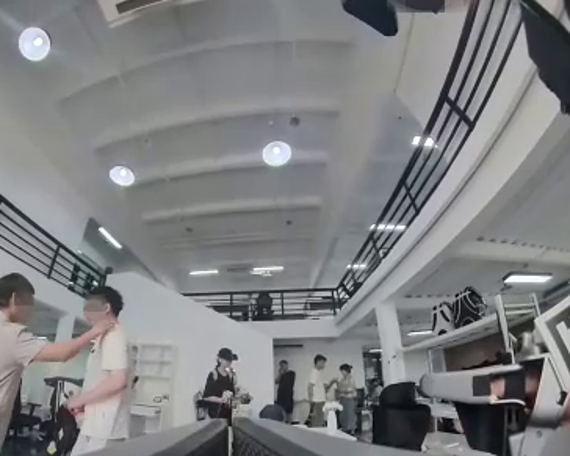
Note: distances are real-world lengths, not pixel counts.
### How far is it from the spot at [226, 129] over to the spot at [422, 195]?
Approx. 3.94 m

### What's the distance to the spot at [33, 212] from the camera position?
Approx. 2.91 m

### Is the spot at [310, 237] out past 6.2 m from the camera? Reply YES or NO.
YES

